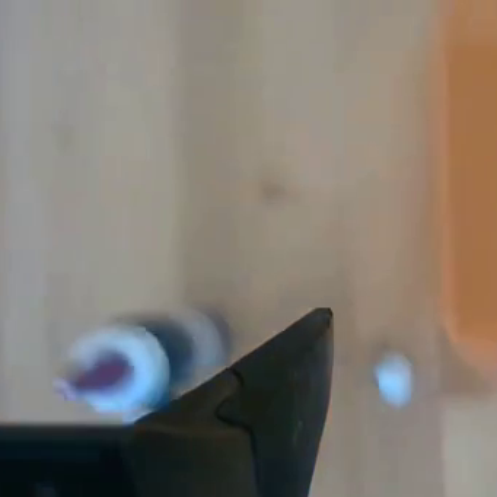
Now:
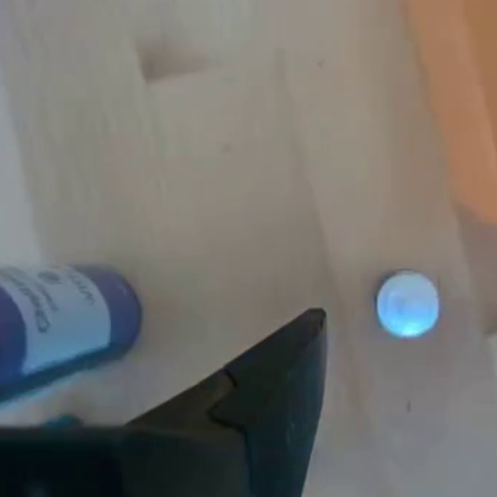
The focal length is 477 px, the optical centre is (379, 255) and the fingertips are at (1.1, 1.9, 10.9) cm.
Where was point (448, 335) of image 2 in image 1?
[414, 411]
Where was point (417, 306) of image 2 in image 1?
[399, 380]
